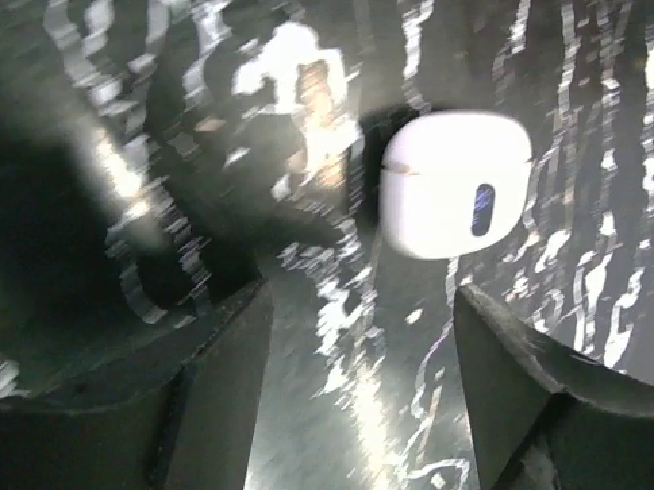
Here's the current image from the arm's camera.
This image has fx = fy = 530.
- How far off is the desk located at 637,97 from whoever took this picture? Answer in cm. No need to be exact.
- 23 cm
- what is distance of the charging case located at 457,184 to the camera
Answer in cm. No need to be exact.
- 15 cm
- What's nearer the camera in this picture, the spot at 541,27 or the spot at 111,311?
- The spot at 111,311
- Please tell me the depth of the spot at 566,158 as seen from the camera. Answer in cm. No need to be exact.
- 21 cm
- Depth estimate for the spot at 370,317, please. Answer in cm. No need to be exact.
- 18 cm
